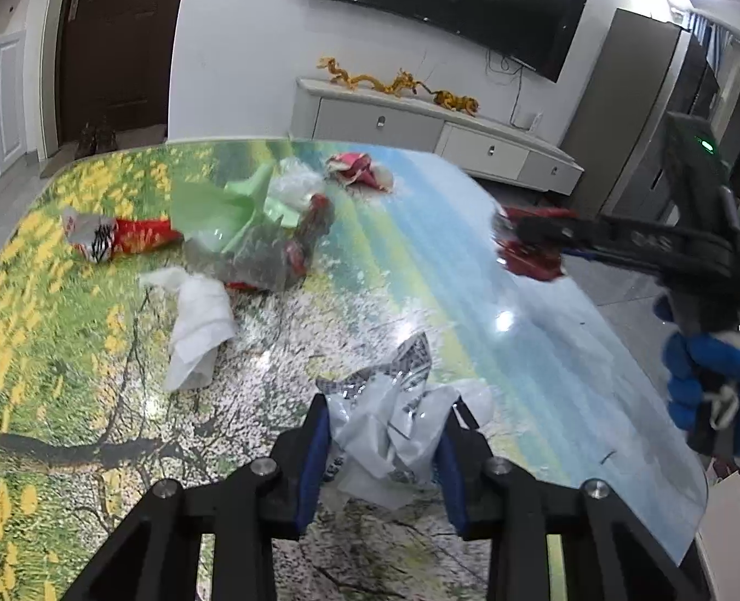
Prompt: Need the farther of pixel <626, 311> and pixel <552, 460> from the camera.
Response: pixel <626, 311>

Prompt: Check whether the distance from the camera to pixel <131, 288> exceeds 80 mm. True or false?
Response: true

Prompt: closer one? pixel <401, 150> / pixel <366, 589>
Response: pixel <366, 589>

Prompt: Which one is less deep in the scene, pixel <551, 394> or pixel <305, 38>?
Response: pixel <551, 394>

